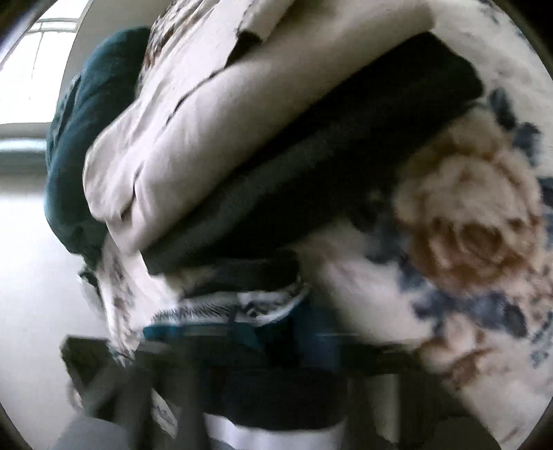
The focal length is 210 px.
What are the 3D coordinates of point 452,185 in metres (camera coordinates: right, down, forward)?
(0.088, -0.024, 0.079)

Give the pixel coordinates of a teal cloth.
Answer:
(80, 138)

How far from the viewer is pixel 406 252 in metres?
0.097

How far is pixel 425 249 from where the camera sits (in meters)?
0.090

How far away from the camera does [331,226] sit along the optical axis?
4.92 inches

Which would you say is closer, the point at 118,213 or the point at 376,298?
the point at 376,298

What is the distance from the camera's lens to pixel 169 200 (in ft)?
0.413

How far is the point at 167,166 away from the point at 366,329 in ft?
0.503

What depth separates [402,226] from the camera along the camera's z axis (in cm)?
9.9

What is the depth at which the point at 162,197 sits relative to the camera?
0.410 ft

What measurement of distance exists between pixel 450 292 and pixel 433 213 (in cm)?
4.3

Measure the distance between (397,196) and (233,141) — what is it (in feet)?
0.295

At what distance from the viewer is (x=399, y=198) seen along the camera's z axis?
0.099m

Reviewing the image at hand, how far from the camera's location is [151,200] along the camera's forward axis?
0.424ft

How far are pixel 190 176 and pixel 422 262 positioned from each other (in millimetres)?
136

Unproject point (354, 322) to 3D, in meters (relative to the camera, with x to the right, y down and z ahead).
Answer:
(0.045, 0.054, 0.113)

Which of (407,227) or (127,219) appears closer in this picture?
(407,227)
